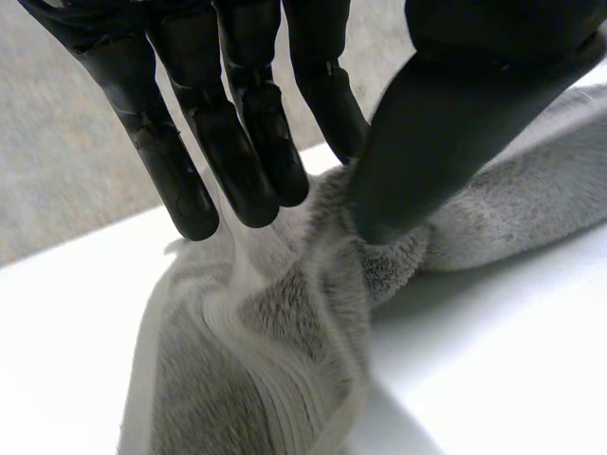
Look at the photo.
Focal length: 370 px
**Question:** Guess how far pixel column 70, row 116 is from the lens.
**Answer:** The depth is 580 mm.

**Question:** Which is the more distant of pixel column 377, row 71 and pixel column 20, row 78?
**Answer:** pixel column 377, row 71

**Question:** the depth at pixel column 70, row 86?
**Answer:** I'd say 570 mm.

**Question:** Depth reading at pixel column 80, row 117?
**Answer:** Maybe 586 mm.

